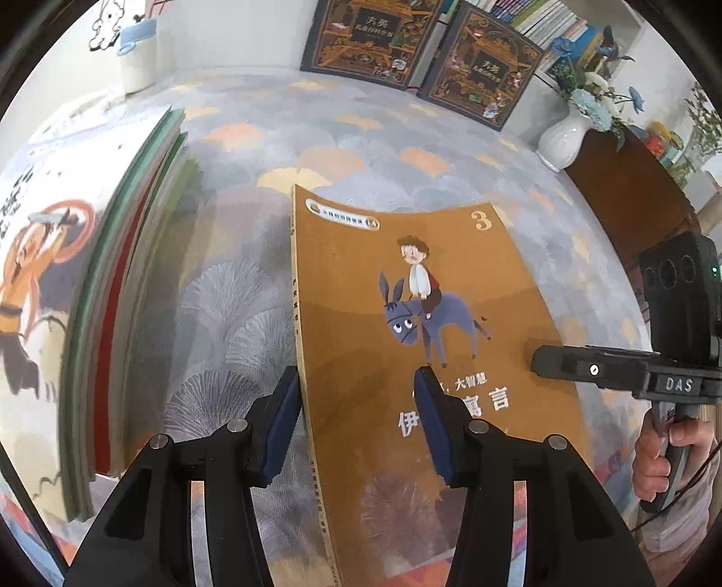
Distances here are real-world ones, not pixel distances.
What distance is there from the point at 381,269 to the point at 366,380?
67mm

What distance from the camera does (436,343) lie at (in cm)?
14.9

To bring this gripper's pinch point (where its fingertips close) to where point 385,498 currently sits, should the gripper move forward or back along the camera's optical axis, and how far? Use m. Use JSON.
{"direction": "back", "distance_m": 0.028}

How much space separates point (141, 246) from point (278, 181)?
0.367 ft

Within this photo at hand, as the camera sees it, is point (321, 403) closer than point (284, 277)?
Yes

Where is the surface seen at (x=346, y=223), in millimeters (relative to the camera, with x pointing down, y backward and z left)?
(-48, -168, 7)

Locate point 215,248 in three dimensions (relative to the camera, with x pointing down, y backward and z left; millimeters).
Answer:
(-32, -150, 86)

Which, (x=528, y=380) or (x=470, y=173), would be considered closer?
(x=528, y=380)

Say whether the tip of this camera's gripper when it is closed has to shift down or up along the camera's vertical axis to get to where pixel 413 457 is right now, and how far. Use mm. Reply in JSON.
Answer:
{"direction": "down", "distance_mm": 40}

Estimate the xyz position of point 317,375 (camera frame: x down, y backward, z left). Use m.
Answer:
(0.033, -0.122, 0.019)

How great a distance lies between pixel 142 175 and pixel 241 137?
0.138m

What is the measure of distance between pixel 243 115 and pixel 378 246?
220 mm

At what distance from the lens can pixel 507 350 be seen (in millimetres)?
149

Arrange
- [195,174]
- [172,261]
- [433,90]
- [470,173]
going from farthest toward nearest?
1. [433,90]
2. [470,173]
3. [195,174]
4. [172,261]

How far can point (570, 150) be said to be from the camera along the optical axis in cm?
40.1

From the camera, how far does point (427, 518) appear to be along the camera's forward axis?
10.0 centimetres

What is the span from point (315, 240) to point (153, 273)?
10.0 cm

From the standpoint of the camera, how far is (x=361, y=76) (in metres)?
0.378

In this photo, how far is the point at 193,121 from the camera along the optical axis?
20.7cm

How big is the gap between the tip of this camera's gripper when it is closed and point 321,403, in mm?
23

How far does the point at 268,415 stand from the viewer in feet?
0.277

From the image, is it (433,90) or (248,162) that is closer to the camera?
(248,162)

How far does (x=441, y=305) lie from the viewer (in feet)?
0.530

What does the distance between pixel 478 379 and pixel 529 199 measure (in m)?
0.287

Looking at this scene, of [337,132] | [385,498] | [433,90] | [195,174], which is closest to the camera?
[385,498]

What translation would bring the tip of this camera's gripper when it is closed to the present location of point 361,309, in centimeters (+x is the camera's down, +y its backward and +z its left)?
(-3.0, -1.7, -0.2)

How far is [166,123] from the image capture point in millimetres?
113
